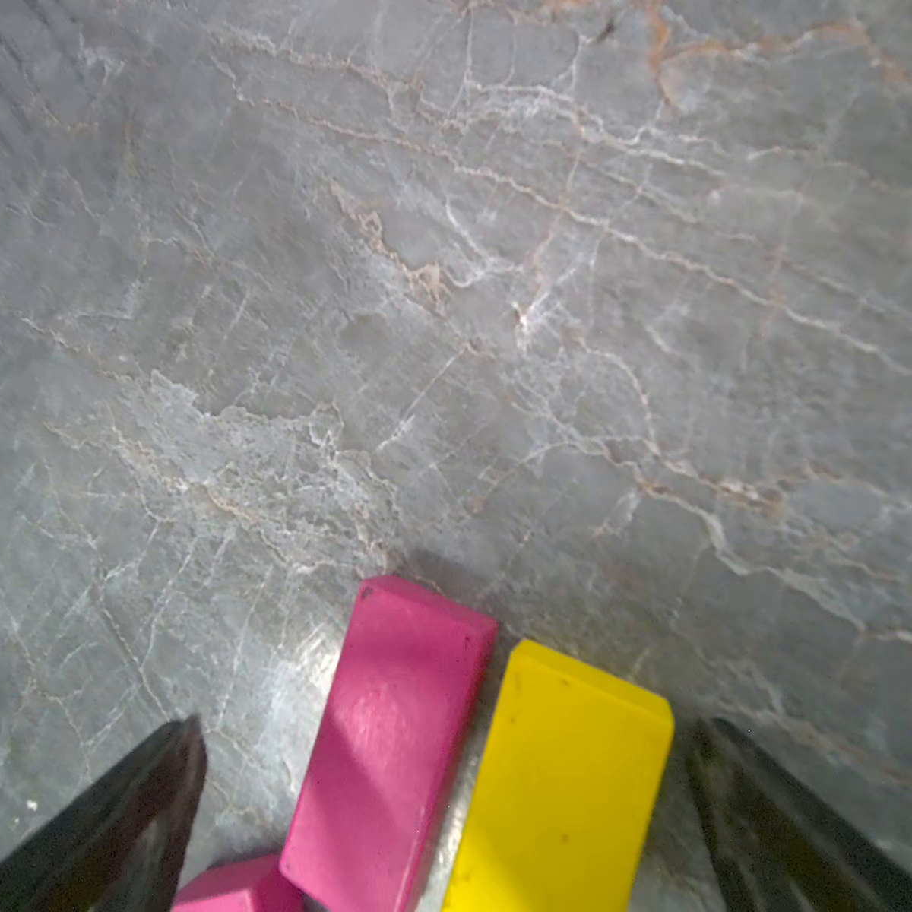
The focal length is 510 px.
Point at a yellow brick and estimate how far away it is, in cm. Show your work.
Pixel: (562, 781)
Edge pixels: (478, 774), (651, 821)
Size in the image = √((651 − 478)² + (821 − 774)²) = 179 px
Real size ≈ 3.1 cm
Depth = focal length × real size / size in the image = 510 × 3.1 / 179 = 8.8 cm
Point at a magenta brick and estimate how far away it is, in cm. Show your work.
Pixel: (388, 742)
Edge pixels: (318, 730), (454, 771)
Size in the image = √((454 − 318)² + (771 − 730)²) = 142 px
Real size ≈ 3.0 cm
Depth = focal length × real size / size in the image = 510 × 3.0 / 142 = 10.8 cm
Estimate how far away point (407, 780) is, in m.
0.10
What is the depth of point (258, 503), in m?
0.14
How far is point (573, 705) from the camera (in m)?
0.09
